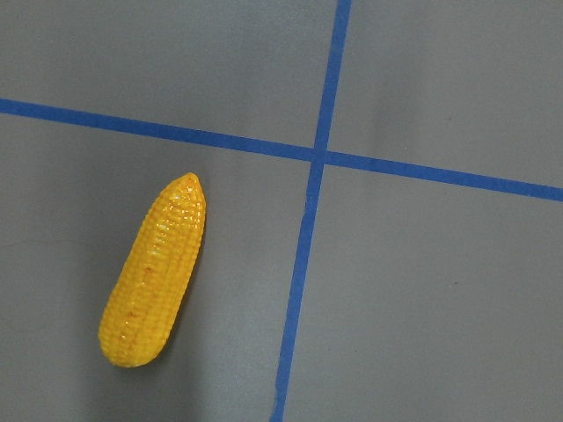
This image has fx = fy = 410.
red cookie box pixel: No red cookie box in this image.
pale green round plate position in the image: Not in the image.
